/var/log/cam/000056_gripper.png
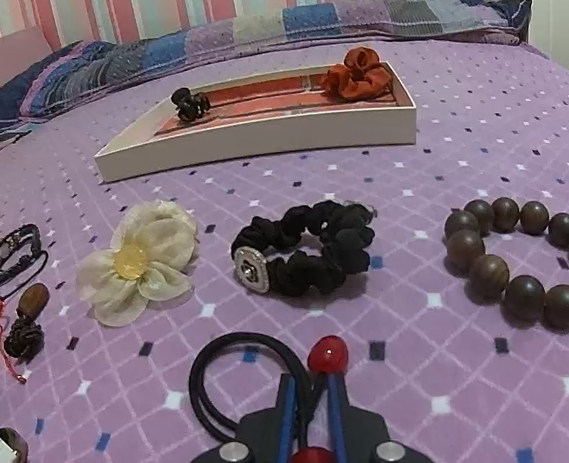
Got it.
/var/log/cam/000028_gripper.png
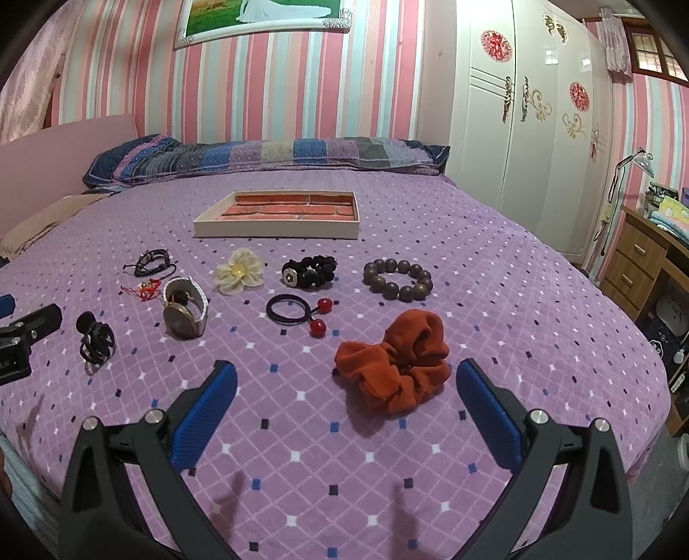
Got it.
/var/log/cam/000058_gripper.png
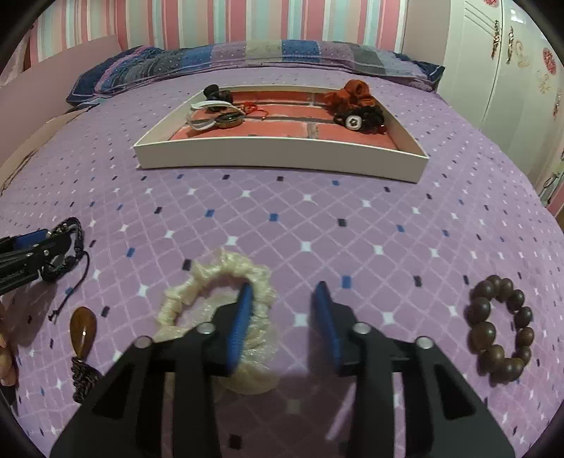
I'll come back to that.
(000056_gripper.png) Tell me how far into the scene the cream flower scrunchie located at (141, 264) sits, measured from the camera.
181 millimetres.
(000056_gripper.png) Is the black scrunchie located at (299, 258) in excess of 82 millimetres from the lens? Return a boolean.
True
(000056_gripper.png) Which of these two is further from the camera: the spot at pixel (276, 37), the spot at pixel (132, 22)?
The spot at pixel (132, 22).
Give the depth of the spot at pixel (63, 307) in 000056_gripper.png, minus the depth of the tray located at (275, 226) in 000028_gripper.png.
-276 millimetres.
